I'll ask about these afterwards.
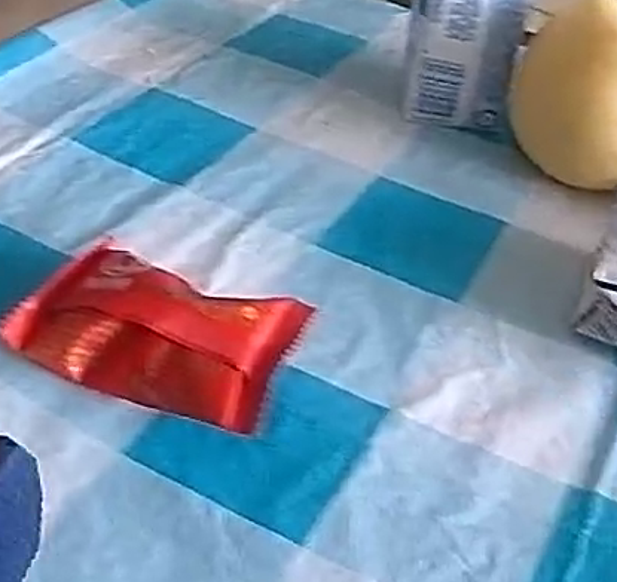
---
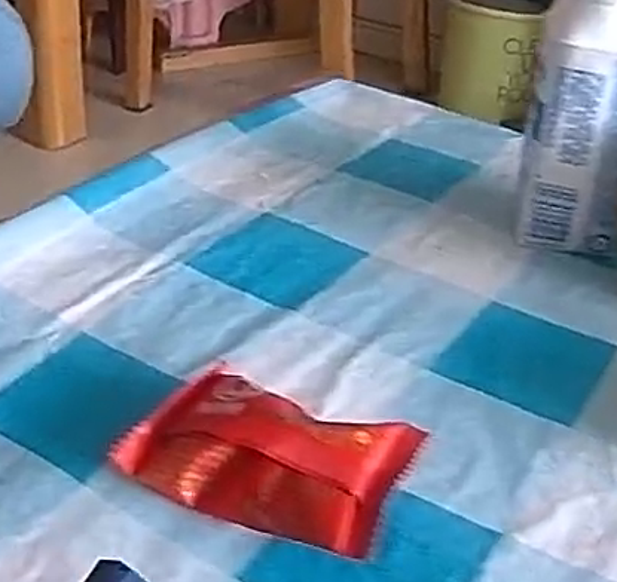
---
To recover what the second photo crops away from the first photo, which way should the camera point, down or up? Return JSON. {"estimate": "down"}
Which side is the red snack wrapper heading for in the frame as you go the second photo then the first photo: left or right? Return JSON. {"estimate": "left"}
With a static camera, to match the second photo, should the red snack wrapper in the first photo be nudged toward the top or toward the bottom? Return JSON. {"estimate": "toward the bottom"}
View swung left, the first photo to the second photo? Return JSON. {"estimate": "yes"}
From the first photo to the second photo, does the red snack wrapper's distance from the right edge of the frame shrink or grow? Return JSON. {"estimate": "shrink"}
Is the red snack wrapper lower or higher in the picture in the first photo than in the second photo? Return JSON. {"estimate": "higher"}
